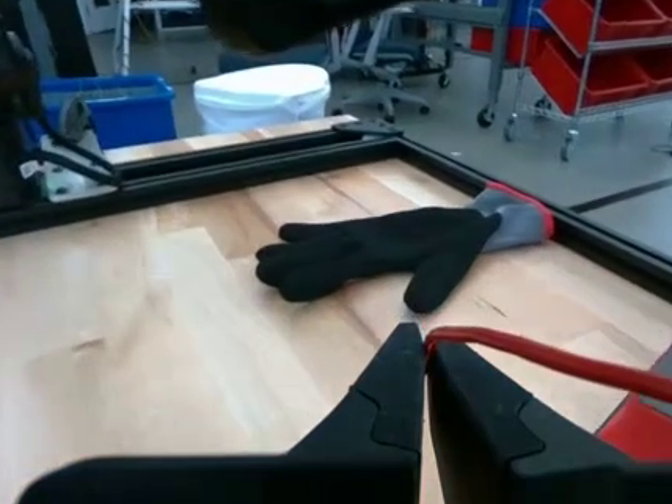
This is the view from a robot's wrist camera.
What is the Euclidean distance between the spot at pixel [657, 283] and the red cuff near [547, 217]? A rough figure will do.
0.1 metres.
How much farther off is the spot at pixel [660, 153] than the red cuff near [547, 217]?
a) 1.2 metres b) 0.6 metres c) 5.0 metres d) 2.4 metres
d
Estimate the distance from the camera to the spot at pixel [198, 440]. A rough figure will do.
0.2 metres.
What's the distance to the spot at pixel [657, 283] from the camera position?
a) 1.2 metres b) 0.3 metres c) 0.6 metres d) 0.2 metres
b
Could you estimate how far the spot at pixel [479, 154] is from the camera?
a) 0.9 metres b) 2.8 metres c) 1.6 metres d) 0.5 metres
b
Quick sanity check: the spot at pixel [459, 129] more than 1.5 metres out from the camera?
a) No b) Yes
b
